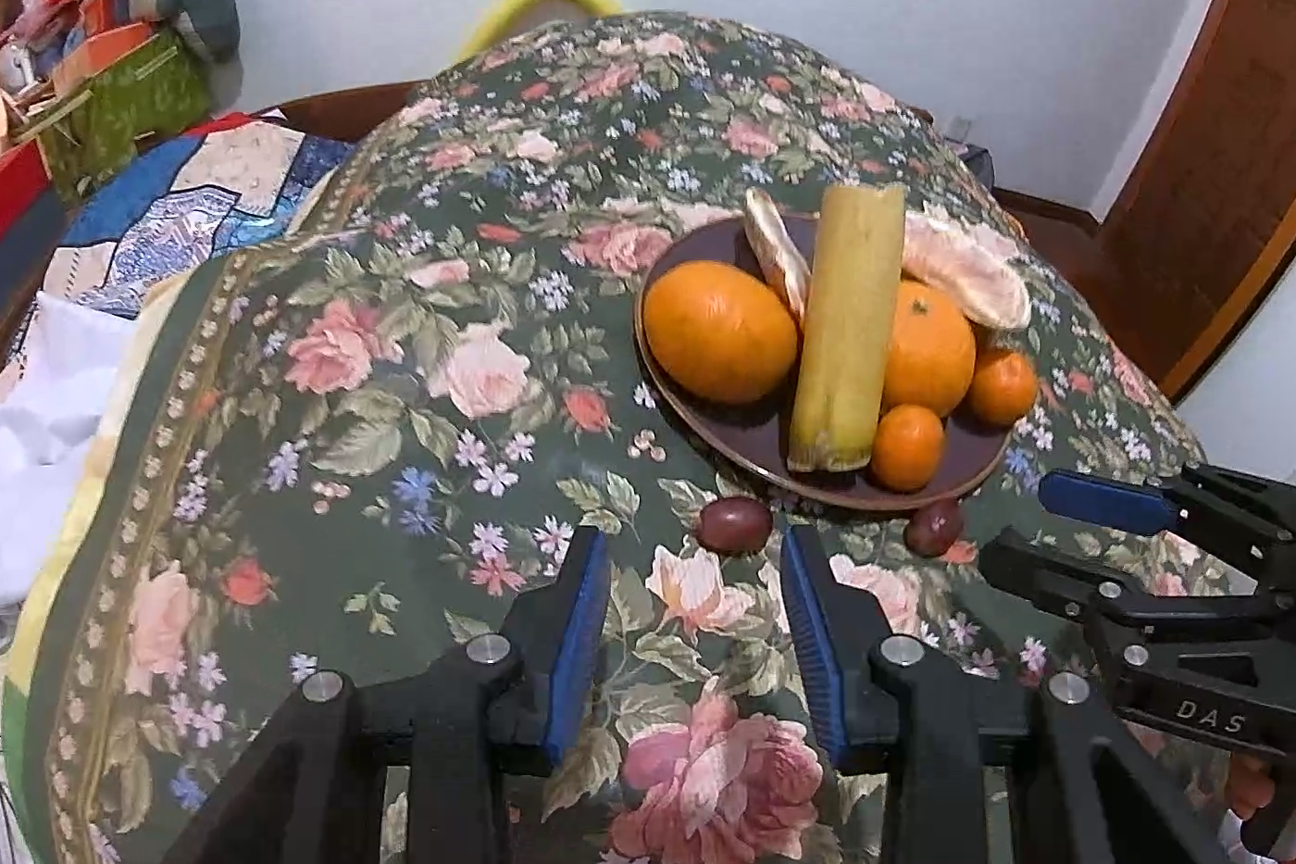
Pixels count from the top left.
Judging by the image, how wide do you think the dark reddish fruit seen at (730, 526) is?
1.1 in
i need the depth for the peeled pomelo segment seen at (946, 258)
9.8 in
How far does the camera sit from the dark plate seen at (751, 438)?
9.2 in
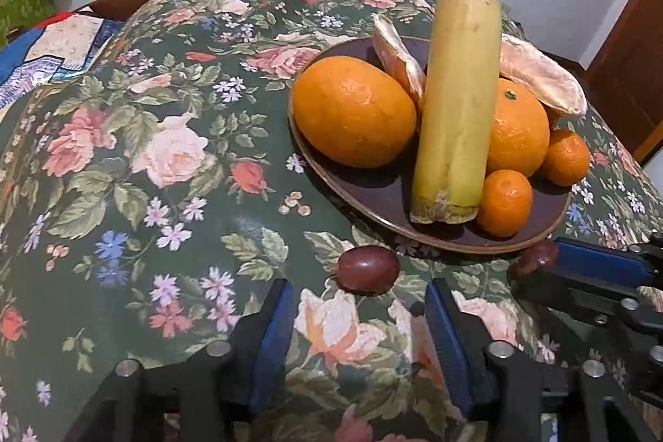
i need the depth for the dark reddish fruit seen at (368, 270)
5.1 in
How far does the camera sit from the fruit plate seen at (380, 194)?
6.6 in
